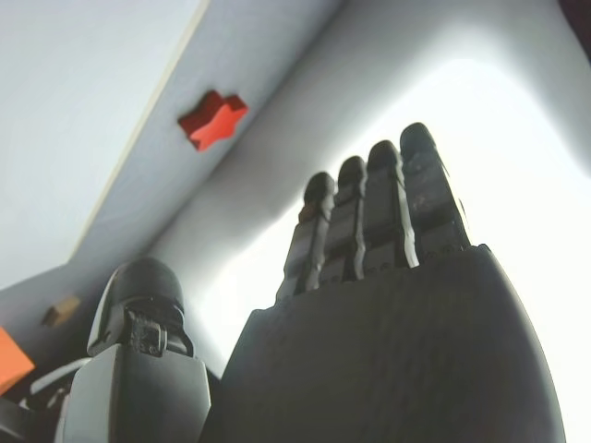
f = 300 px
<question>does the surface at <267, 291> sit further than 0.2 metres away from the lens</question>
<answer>Yes.</answer>
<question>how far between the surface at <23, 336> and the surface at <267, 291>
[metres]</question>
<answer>Approximately 0.347 metres.</answer>
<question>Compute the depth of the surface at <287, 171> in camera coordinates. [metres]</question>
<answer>I'd estimate 0.357 metres.</answer>
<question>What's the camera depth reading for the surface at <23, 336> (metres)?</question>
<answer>0.418 metres from the camera.</answer>
